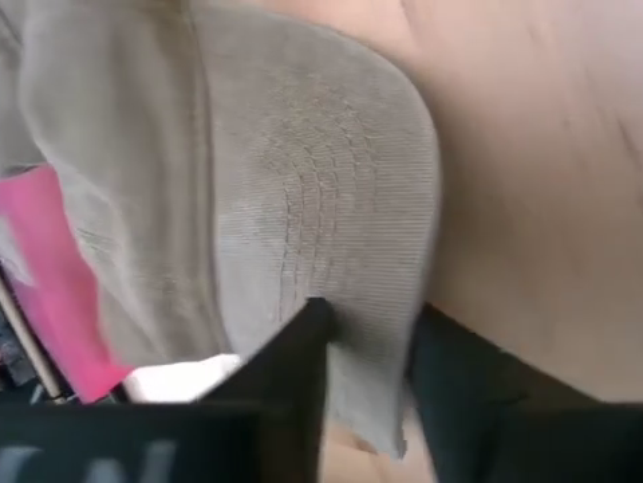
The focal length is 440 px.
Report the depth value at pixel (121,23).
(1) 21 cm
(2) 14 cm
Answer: 2
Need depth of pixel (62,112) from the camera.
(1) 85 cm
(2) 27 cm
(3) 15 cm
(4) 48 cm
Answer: 3
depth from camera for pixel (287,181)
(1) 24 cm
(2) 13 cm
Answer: 2
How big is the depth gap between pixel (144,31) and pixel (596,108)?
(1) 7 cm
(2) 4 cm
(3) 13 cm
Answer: 2
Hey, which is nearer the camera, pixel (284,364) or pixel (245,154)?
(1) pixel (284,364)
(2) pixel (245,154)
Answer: 1
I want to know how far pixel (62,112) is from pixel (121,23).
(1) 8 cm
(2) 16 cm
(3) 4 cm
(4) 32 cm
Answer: 3
